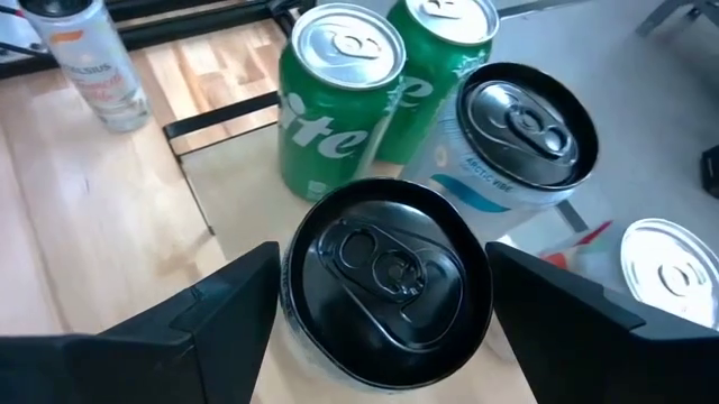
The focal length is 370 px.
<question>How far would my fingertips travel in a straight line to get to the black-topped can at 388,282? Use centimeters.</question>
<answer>1.9</answer>
